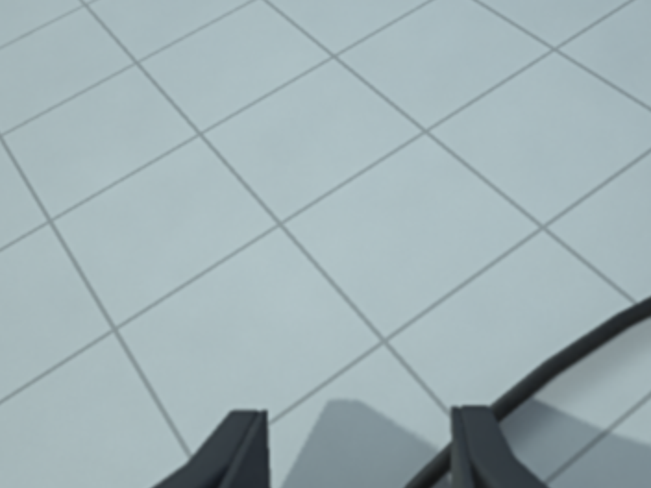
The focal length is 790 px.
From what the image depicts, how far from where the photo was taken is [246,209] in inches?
8.83

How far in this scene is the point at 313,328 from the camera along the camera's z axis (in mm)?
193

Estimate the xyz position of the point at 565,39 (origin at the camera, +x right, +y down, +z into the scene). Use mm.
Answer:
(74, -63, 238)

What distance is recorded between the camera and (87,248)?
0.230 metres

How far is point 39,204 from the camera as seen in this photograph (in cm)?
24.7

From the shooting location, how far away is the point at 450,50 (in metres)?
0.247

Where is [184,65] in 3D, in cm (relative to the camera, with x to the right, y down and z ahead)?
(-4.7, -6.0, 27.5)

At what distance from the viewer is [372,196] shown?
216 mm

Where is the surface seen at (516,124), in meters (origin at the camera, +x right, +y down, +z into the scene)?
(0.054, -0.034, 0.220)

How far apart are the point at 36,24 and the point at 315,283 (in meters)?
0.178

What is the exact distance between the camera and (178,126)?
255 mm

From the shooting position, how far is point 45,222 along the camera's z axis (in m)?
0.241

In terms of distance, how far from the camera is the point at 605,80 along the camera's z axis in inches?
8.76
